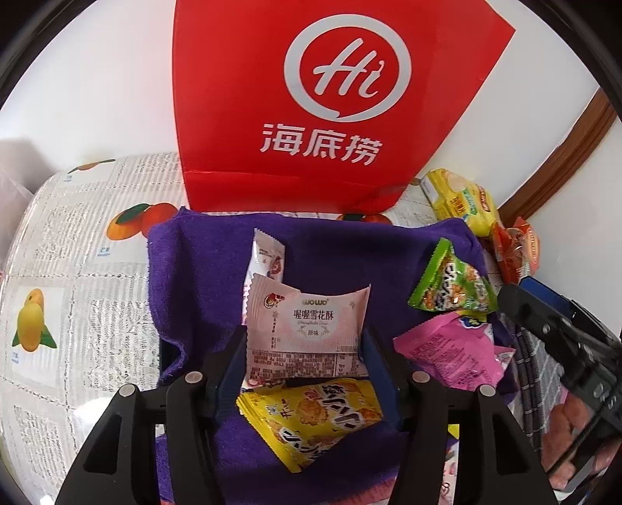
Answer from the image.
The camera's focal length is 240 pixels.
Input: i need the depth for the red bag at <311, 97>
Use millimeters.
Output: 128
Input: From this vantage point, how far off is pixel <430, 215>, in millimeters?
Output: 317
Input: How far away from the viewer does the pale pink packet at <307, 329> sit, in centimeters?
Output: 11.5
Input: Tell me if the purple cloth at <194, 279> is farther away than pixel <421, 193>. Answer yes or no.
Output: no
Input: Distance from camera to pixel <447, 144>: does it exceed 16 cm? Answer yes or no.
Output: yes
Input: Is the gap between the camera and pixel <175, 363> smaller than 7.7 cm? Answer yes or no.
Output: no
